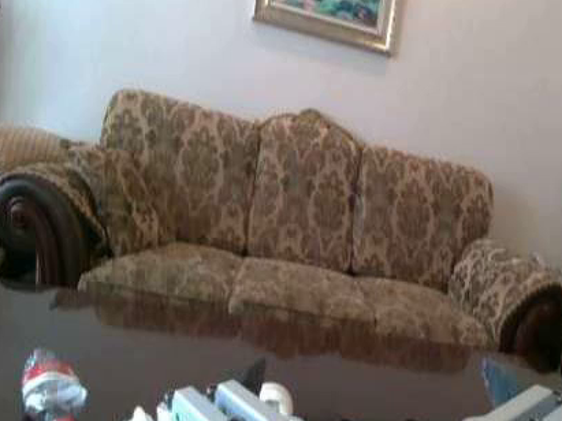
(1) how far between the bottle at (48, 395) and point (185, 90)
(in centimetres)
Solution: 203.6 cm.
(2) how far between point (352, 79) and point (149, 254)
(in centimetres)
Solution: 140.4 cm.
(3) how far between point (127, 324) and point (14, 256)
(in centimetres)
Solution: 86.2 cm.
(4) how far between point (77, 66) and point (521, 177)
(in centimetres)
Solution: 269.8 cm.
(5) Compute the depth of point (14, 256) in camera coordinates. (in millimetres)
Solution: 1825 mm.
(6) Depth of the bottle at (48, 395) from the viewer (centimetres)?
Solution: 77.7 cm.
